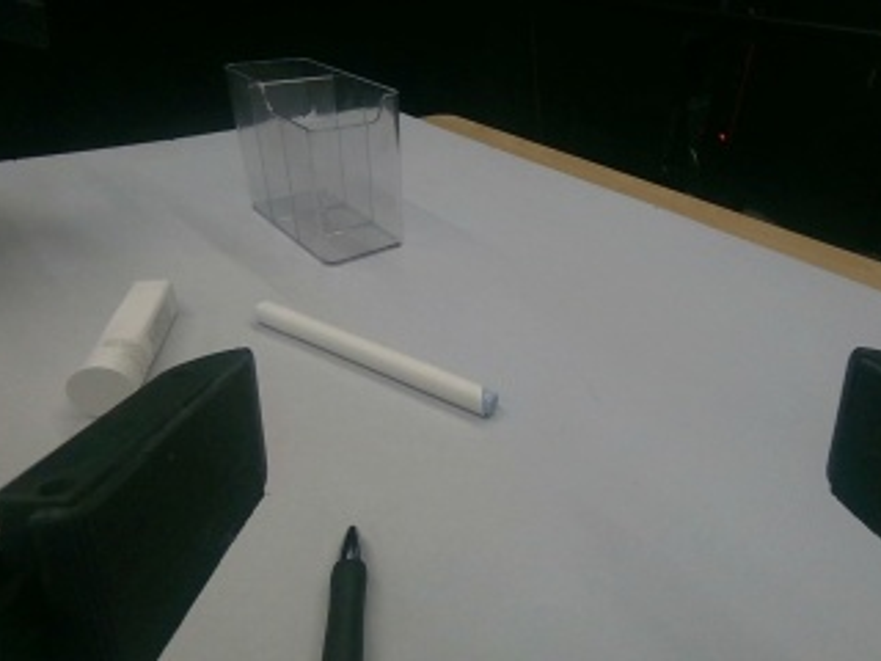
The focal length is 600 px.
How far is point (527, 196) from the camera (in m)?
0.50
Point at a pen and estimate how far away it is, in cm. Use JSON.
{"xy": [351, 574], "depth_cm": 18.9}
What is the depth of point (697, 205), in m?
0.56
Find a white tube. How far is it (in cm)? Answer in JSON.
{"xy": [105, 378], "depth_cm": 24.8}
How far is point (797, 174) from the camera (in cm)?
181.3
